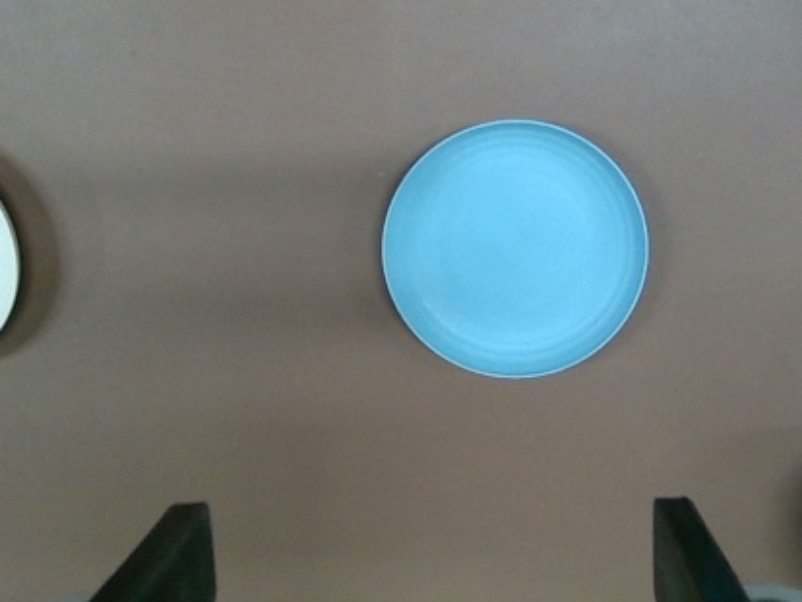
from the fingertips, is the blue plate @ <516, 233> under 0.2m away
No
